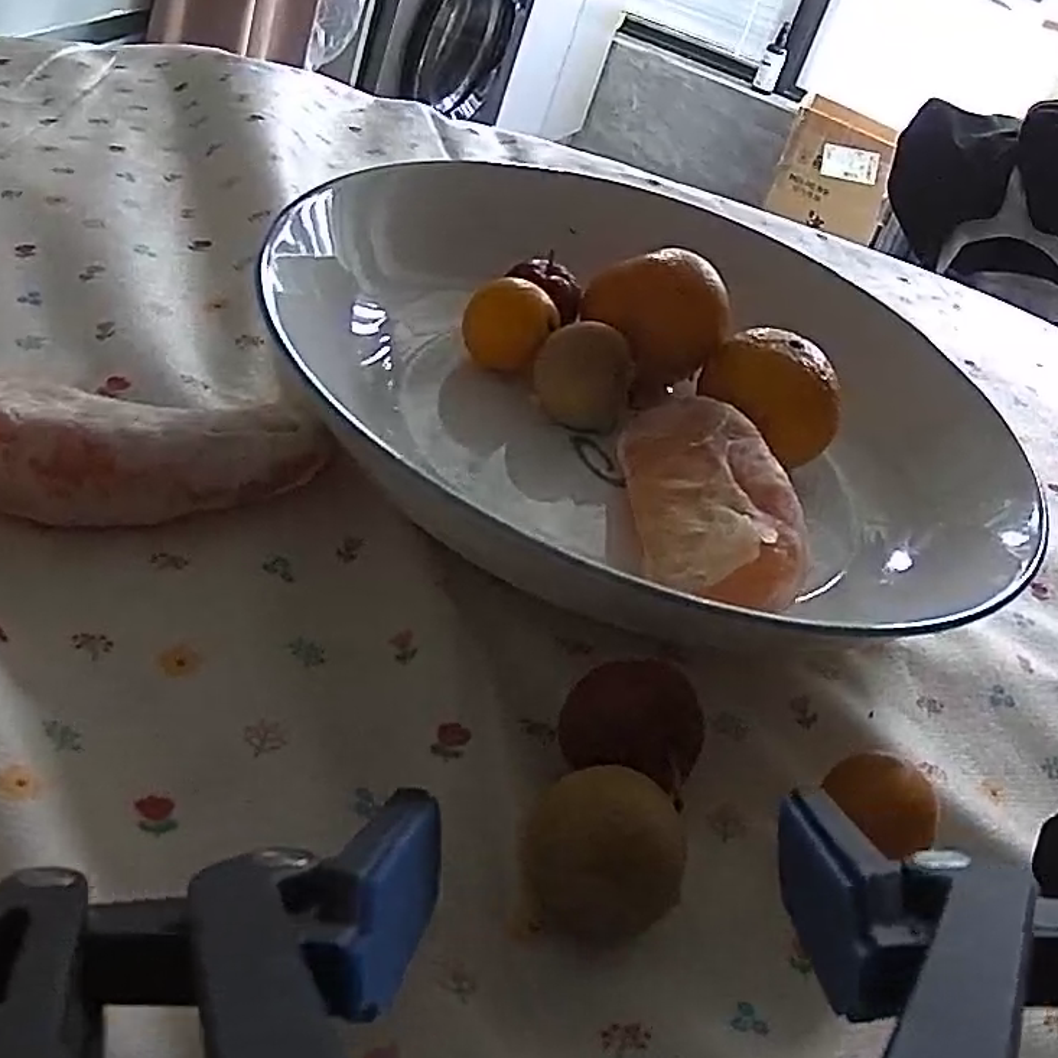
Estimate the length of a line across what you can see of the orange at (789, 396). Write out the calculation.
Actual size ≈ 3.8 cm
Edges: (724, 340), (835, 435)
Apparent size = sqrt((835 - 724)^2 + (435 - 340)^2) = 146 px
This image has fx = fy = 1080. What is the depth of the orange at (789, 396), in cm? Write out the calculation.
Distance from the camera = focal length * actual size / apparent size = 1080 * 3.8 / 146 = 28.1 cm
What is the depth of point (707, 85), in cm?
255.6
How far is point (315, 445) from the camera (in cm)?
22.0
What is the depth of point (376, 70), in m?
1.54
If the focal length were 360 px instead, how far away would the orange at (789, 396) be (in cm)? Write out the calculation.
Distance from the camera = focal length * actual size / apparent size = 360 * 3.8 / 146 = 9.4 cm
